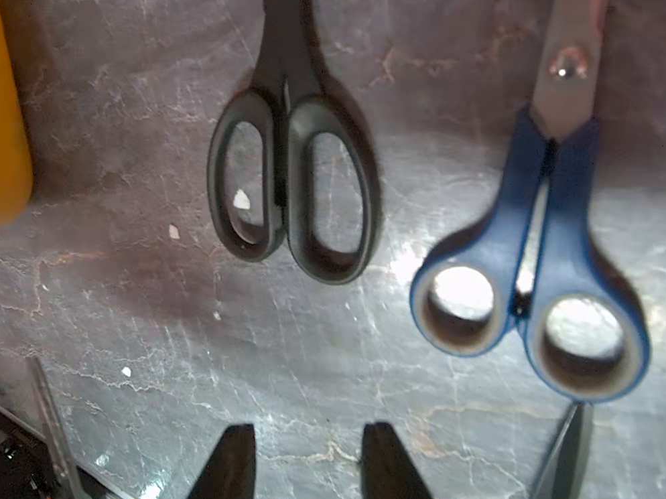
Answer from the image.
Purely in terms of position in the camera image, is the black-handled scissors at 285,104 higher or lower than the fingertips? higher
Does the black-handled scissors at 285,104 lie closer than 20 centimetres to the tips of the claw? yes
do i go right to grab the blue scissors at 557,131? yes
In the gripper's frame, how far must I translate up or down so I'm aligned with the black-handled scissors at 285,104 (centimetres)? 4.4 centimetres up
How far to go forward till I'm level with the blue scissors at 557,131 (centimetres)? 5.1 centimetres
